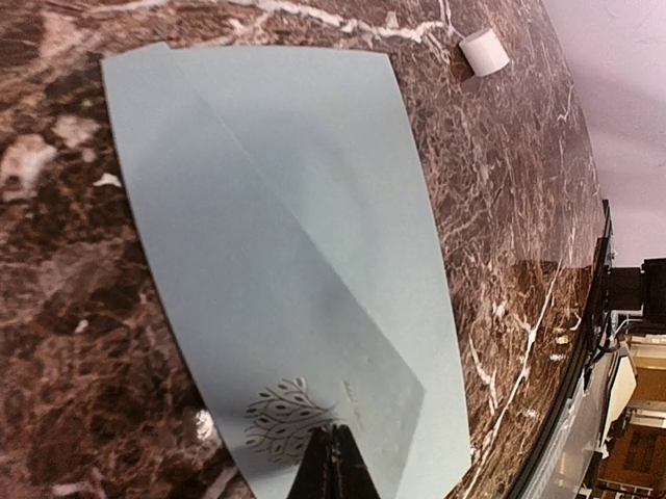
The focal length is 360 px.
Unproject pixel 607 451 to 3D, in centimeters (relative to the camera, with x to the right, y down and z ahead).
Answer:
(65.3, 46.3, 55.0)

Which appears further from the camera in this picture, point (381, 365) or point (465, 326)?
point (465, 326)

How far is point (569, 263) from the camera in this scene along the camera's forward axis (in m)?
0.299

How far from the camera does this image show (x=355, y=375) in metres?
0.119

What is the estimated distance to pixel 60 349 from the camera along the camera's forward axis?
6.6 cm

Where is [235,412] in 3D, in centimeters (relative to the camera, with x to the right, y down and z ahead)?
(-2.5, 4.6, 9.2)

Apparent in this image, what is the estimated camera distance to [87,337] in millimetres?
71

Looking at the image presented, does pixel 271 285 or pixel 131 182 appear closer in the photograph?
pixel 131 182

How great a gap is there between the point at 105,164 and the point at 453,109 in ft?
0.524

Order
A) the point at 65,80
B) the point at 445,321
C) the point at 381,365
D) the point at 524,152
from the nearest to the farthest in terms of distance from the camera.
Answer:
1. the point at 65,80
2. the point at 381,365
3. the point at 445,321
4. the point at 524,152

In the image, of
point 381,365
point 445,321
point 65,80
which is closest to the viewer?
point 65,80

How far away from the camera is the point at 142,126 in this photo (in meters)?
0.079

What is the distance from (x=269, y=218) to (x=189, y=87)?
4.4 cm

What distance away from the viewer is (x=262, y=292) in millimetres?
99

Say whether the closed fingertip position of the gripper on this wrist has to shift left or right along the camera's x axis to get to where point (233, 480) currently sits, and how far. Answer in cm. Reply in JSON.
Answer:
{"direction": "left", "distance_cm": 3.0}

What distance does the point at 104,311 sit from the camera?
0.074 metres

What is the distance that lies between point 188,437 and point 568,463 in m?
0.544

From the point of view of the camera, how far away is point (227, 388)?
0.091 meters

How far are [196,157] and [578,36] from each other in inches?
23.93

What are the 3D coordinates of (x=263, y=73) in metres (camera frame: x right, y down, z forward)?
(-0.019, -0.055, 0.100)

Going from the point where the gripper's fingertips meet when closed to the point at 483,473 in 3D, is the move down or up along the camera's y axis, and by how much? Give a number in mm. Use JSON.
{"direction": "down", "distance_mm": 94}

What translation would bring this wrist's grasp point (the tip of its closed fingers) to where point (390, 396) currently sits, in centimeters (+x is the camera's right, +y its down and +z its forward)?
(2.3, 0.3, 3.7)

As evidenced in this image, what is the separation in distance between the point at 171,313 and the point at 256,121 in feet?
0.192

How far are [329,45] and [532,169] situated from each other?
0.644 ft

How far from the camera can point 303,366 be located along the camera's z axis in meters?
0.106

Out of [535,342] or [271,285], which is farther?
[535,342]

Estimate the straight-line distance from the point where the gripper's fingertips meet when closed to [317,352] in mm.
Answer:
28
